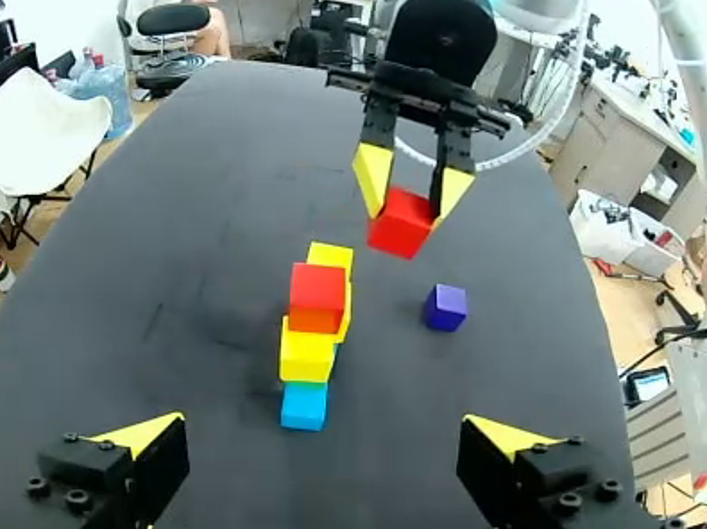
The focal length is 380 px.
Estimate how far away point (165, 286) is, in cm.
33.7
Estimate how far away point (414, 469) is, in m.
0.262
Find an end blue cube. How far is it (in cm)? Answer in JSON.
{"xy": [306, 399], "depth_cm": 25.7}
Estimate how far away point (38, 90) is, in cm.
102.2
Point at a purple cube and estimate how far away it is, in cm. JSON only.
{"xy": [444, 310], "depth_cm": 32.3}
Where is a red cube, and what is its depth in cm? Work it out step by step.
Location: (317, 285)
Edges: (315, 331), (319, 265)
Size in pixels = sqrt((319 - 315)**2 + (331 - 265)**2) = 66 px
Real size ~ 3.8 cm
Distance = focal length * real size / size in pixels = 380 * 3.8 / 66 = 21.9 cm
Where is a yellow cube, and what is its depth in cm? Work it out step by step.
Location: (306, 351)
Edges: (282, 349), (333, 353)
Size in pixels = sqrt((333 - 282)**2 + (353 - 349)**2) = 51 px
Real size ~ 3.0 cm
Distance = focal length * real size / size in pixels = 380 * 3.0 / 51 = 22.4 cm
